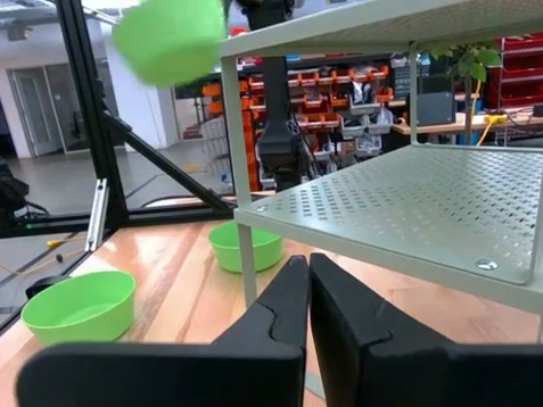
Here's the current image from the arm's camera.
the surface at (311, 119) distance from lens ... 2.71 m.
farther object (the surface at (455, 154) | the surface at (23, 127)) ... The surface at (23, 127).
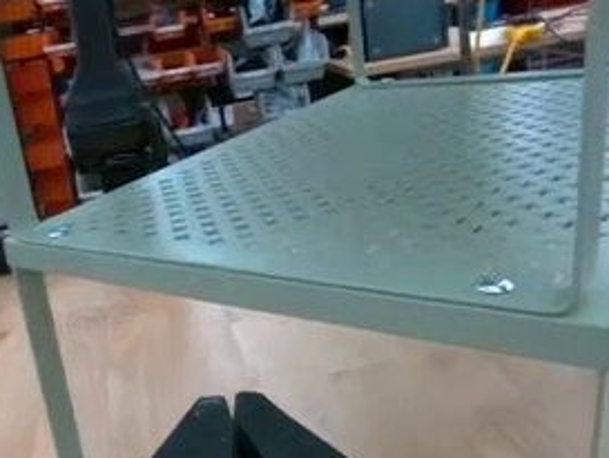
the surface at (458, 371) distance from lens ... 0.47 m.
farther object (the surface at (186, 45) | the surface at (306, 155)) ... The surface at (186, 45).
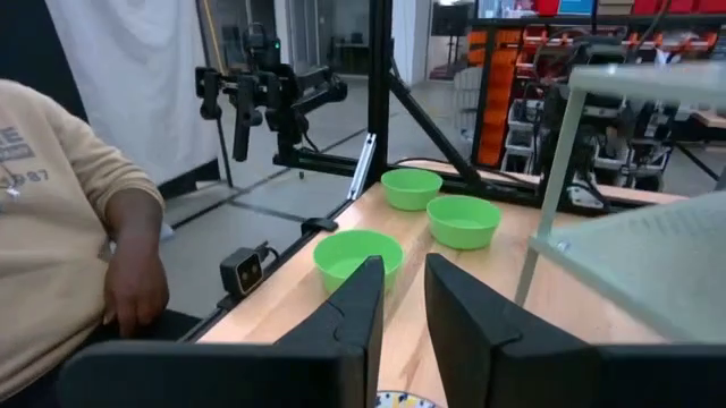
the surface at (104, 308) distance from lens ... 0.62 m.
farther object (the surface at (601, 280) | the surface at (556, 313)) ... The surface at (556, 313).
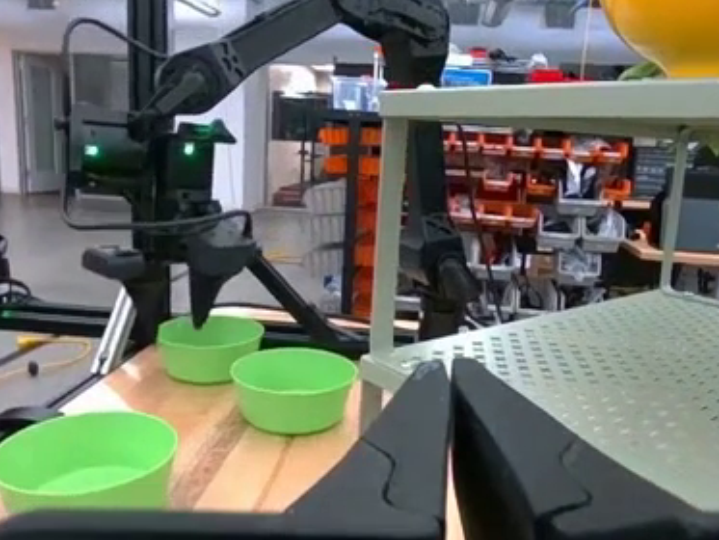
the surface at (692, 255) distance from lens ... 2.44 m.
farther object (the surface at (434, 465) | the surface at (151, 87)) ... The surface at (151, 87).
